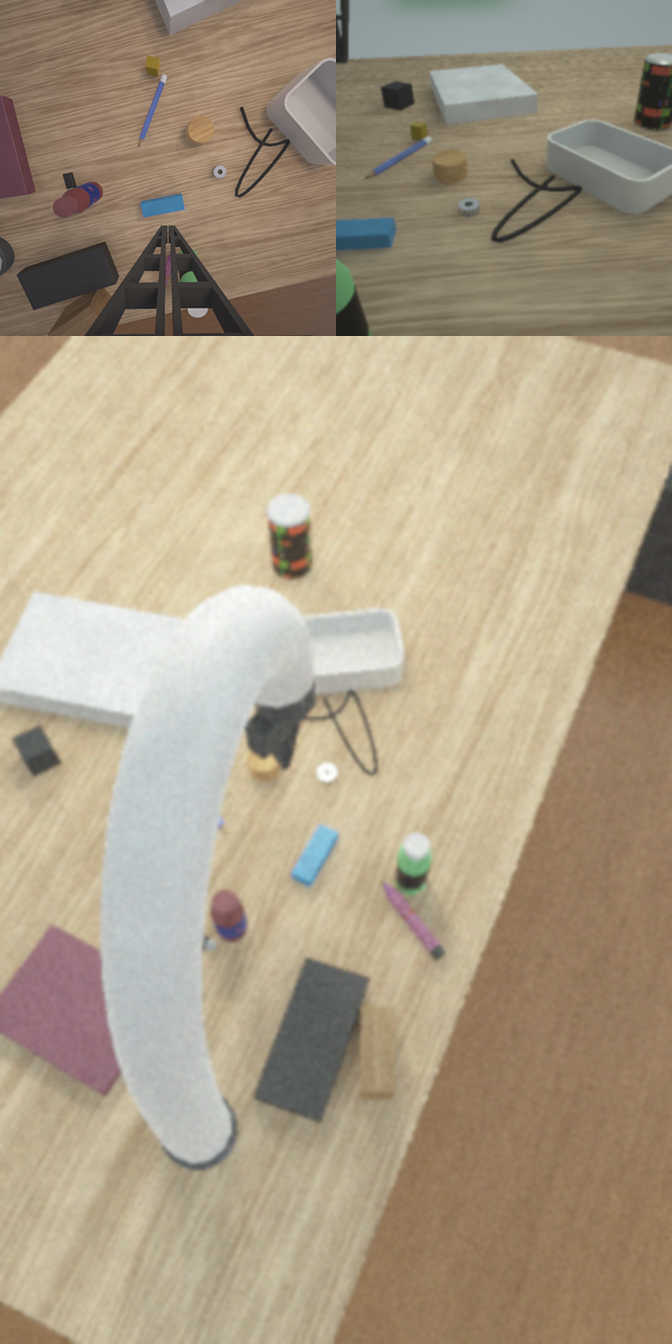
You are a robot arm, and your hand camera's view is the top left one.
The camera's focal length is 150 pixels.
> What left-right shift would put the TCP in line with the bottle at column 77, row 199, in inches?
left by 5.5
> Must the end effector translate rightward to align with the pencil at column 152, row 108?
no
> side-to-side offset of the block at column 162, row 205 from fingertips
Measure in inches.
left by 0.4
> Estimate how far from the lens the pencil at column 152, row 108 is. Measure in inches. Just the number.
11.4
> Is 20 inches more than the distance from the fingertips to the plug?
yes
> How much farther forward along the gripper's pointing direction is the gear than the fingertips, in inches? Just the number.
7.0
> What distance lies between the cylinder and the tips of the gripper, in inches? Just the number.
7.7
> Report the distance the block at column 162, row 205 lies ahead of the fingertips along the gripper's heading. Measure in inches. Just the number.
6.5
